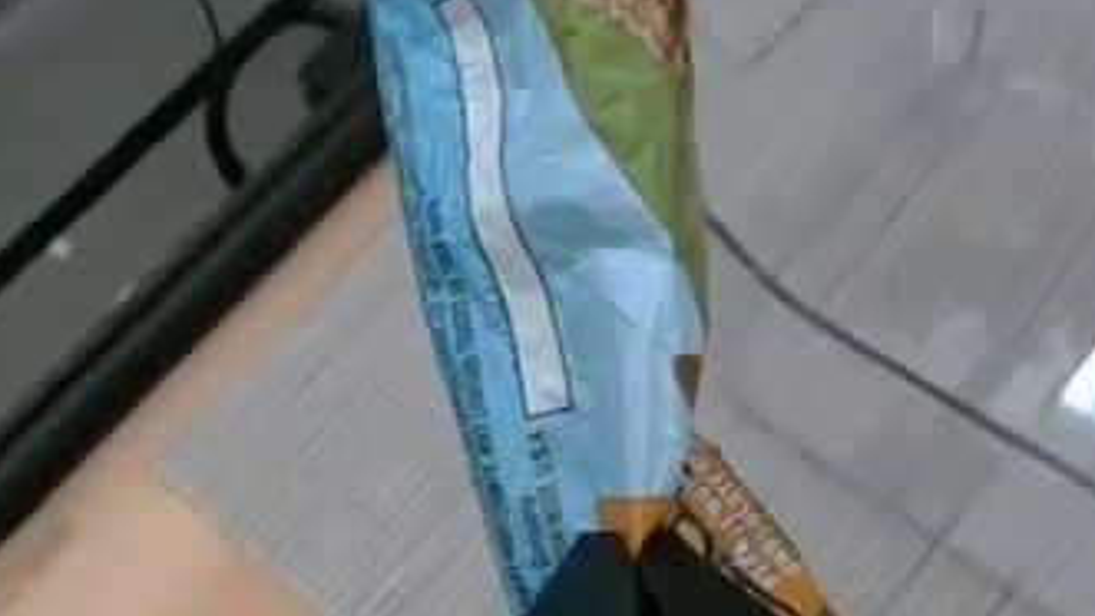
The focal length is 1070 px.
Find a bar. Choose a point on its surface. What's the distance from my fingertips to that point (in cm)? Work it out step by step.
Where the fingertips would meet: at (617, 565), depth ≈ 11.0 cm
Bar: at (527, 203), depth ≈ 11.1 cm
Forward = object depth − fingertip depth = 11.1 − 11.0 = 0.1 cm
Right of the fingertips ≈ -0.9 cm
Down from the fingertips ≈ -3.7 cm
Total distance = √(forward² + right² + down²) = √(0.1² + (-0.9)² + (-3.7)²) = 3.8 cm
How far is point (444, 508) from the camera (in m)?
0.310
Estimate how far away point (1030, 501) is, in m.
0.272
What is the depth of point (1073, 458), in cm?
27.5
